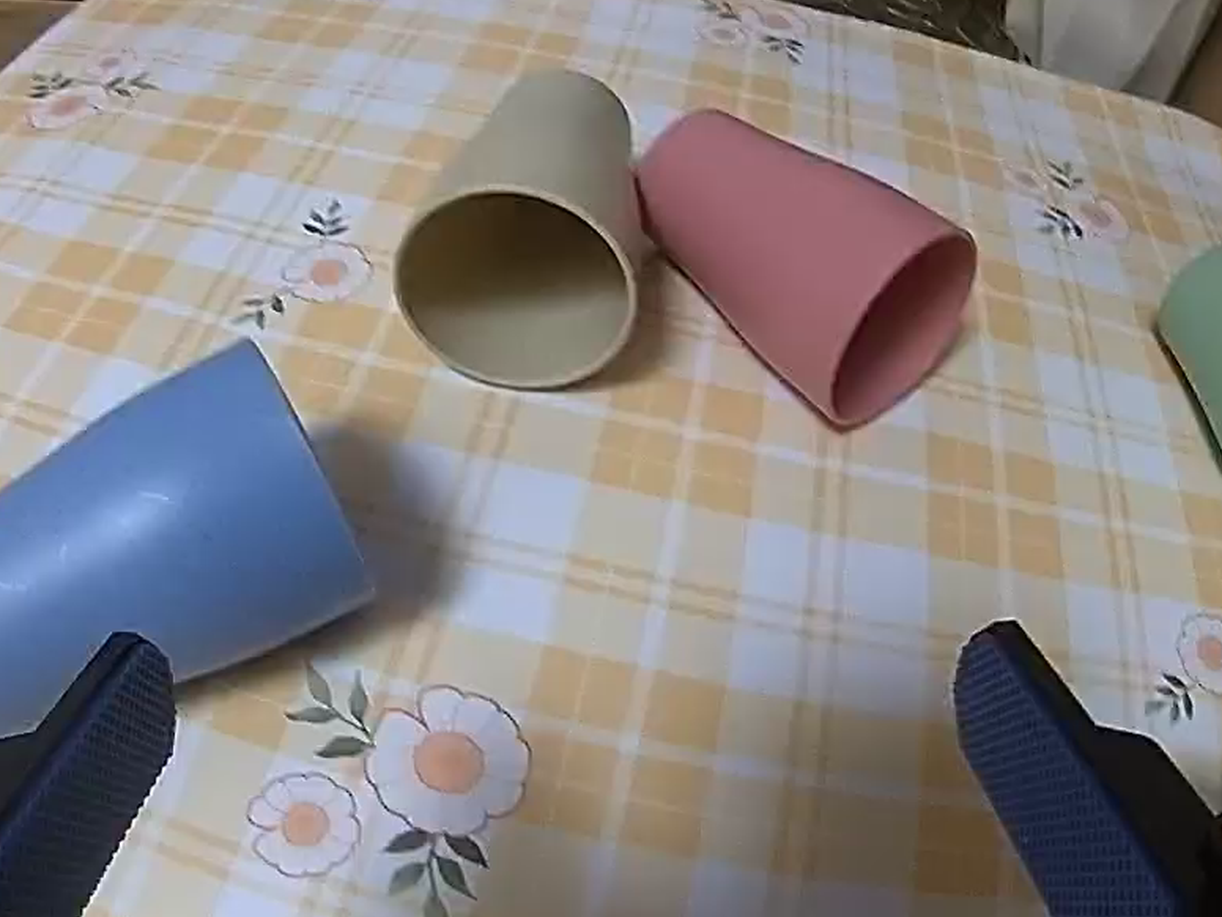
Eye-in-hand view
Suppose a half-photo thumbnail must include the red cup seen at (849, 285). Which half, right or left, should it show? right
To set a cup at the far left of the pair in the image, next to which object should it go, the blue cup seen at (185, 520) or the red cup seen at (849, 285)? the blue cup
